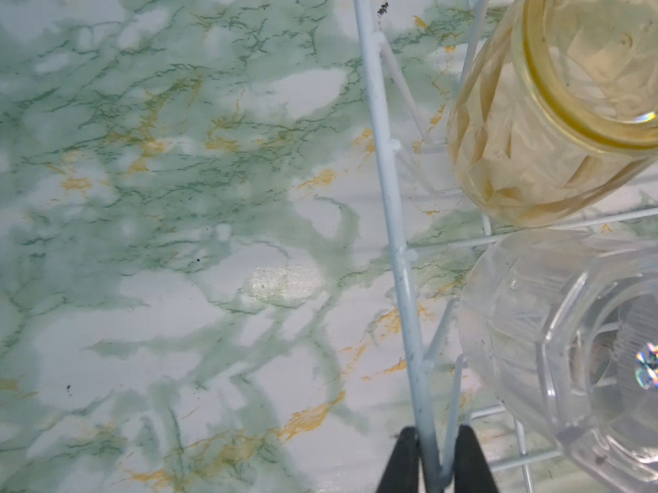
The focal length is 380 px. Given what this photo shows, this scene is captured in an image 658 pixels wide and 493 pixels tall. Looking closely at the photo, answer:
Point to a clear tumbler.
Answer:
(626, 378)

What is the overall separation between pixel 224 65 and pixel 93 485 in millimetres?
207

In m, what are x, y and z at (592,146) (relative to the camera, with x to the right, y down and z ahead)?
(0.072, -0.026, 0.090)

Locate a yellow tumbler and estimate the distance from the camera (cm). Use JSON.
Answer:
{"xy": [597, 72], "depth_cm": 9.0}

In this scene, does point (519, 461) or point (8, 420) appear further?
point (8, 420)

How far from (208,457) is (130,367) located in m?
0.06

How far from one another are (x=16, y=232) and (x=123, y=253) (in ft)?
0.16

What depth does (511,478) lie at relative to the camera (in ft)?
0.64

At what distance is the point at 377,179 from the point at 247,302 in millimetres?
91

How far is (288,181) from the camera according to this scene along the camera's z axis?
21.8cm

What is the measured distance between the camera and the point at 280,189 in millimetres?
218

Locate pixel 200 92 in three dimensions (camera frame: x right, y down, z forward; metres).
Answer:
(-0.064, -0.078, 0.227)

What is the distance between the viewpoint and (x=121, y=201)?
23.1 centimetres

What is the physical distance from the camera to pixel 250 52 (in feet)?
0.73

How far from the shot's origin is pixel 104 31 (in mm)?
235

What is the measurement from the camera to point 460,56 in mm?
204

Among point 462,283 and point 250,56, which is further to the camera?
point 250,56

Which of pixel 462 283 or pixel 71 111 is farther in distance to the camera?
pixel 71 111

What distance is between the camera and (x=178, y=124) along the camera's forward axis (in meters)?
0.23
